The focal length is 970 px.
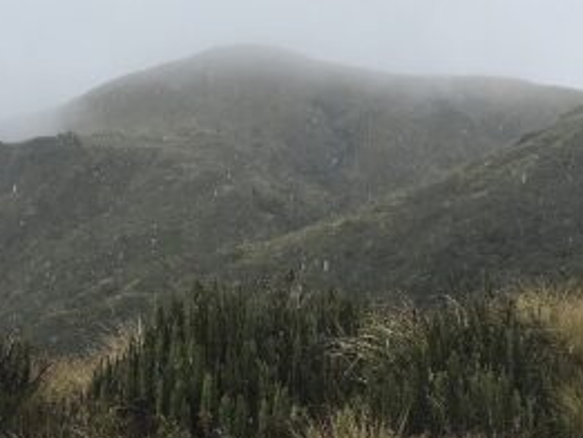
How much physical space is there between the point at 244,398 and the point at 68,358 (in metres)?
4.08

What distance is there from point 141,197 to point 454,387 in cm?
6913

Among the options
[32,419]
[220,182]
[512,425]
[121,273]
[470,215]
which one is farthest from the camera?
[220,182]

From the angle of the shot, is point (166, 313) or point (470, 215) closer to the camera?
point (166, 313)

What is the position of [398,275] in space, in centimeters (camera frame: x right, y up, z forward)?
(457, -245, 4288)

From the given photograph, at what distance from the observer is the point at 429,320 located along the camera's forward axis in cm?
865

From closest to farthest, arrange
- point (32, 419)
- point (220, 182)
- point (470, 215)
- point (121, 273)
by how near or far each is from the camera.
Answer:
point (32, 419) → point (470, 215) → point (121, 273) → point (220, 182)

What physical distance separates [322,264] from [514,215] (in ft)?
30.0

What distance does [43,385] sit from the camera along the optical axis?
8.59 meters

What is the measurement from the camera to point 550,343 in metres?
8.44

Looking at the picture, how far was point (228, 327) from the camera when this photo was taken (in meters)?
8.44

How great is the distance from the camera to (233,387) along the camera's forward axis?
7.43m

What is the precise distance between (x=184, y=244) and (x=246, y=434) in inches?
2280

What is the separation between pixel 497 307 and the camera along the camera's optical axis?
9512 mm

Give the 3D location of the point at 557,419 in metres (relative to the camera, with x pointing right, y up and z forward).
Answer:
(1.72, -1.30, 6.60)

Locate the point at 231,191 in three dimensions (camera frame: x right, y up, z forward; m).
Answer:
(-4.63, 2.11, 72.70)

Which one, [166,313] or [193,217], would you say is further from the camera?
[193,217]

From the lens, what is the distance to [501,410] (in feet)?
21.6

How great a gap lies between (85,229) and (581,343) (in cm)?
6657

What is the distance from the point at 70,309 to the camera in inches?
2069

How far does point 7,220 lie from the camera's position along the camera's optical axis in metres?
77.7

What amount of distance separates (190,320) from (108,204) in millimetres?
69145

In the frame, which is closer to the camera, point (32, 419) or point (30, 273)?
point (32, 419)
